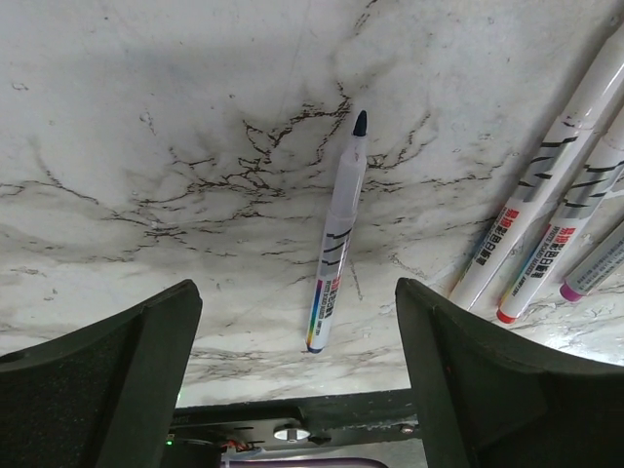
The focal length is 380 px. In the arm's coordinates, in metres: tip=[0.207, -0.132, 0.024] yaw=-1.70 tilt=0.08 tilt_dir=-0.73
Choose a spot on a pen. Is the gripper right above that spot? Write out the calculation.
Pen: at (352, 166)
Spot straight below the gripper: (296, 263)
Offset right in the picture ≈ 0.018 m
Offset up in the picture ≈ 0.053 m
Picture right, in the arm's axes = (cos(yaw), sin(yaw)) = (cos(-1.70), sin(-1.70)) = (-0.129, -0.992)
Picture up, in the arm's axes = (-sin(yaw), cos(yaw)) = (0.992, -0.129)
Move = offset right × picture right + offset up × picture up = 0.018 × (-0.129, -0.992) + 0.053 × (0.992, -0.129) = (0.050, -0.025) m
Target = tip + move = (0.207, -0.132) + (0.050, -0.025) = (0.257, -0.157) m
Distance to move = √(0.050² + (-0.025)²) = 0.056 m
Lined up (within 0.02 m)? 0.056 ≥ 0.02, so no
